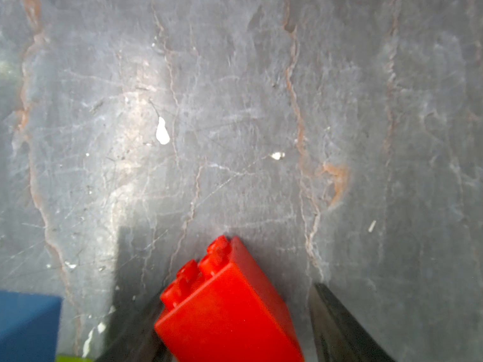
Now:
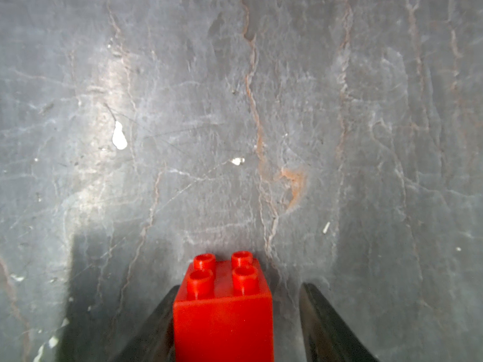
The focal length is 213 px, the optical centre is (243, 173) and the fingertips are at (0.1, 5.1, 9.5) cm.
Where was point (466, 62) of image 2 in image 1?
out of view
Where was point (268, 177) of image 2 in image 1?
[310, 173]
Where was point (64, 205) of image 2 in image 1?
[111, 198]
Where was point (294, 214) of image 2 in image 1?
[337, 211]
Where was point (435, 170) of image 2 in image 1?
out of view
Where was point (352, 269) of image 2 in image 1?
[401, 272]
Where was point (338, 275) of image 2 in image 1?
[385, 277]
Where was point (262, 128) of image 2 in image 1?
[303, 121]
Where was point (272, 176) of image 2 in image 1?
[314, 171]
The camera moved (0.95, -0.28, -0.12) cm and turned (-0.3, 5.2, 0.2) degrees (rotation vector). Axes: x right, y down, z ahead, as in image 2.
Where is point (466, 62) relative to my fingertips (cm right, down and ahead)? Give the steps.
In image 1: out of view, so can't triangulate
Depth by eye ≈ 11.1 cm
Right of the camera ≈ 11.7 cm
Down from the camera ≈ -5.4 cm
Offset = (right, down, depth) - fingertips = (11.7, -5.4, 11.1) - (0.1, 5.1, 9.5) = (11.6, -10.5, 1.6) cm
Would closing now pinch that exact spot? no
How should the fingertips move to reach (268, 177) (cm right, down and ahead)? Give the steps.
In image 1: (310, 173)
Lens distortion: small
With the camera's turn undone = (310, 173) rotated by (0.3, -5.2, -0.2) degrees = (289, 172)
Disparity in x = 289 - 268 = 21 px
Pixels from centre = 289 - 243 = 46 px
Depth = (focal length * move right - pixels from centre * move ahead) / disparity = (213 * 0.95 - 46 * (-0.12)) / 21 = (202.35 - (-5.52)) / 21 = 207.87 / 21 = 9.9 cm
Right of the camera = (x - centre x) * depth / focal length = (268 - 243) * 9.9 / 213 = 1.2 cm
Down from the camera = (y - centre y) * depth / focal length = (177 - 173) * 9.9 / 213 = 0.2 cm
Offset = (right, down, depth) - fingertips = (1.2, 0.2, 9.9) - (0.1, 5.1, 9.5) = (1.1, -4.9, 0.4) cm
Would closing now pinch that exact spot? no
